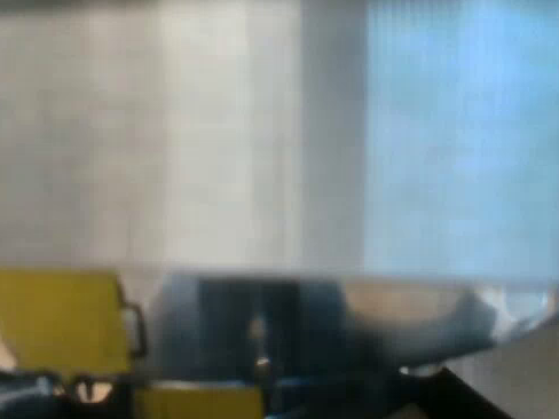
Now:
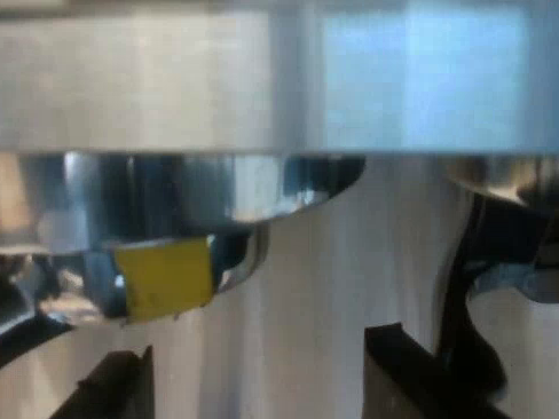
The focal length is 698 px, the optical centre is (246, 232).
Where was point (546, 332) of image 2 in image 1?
out of view
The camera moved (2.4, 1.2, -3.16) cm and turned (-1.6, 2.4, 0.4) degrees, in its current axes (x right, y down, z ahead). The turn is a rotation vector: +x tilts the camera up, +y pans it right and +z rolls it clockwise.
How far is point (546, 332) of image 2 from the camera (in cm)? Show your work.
Same point in image 1: out of view, so can't triangulate
Depth by eye ≈ 17.3 cm
